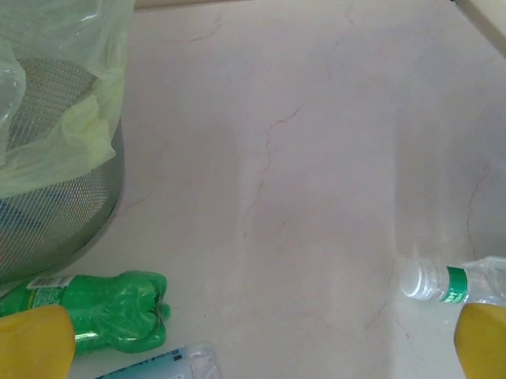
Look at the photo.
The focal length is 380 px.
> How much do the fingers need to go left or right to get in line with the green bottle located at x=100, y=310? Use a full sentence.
The lateral offset of the green bottle located at x=100, y=310 from the gripper fingertips is 115 millimeters to the left.
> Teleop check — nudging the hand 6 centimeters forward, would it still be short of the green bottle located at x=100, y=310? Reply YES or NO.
YES.
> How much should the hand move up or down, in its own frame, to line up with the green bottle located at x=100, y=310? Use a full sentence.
The up/down offset of the green bottle located at x=100, y=310 from the tool axis, in the gripper's own frame, is 130 millimeters down.
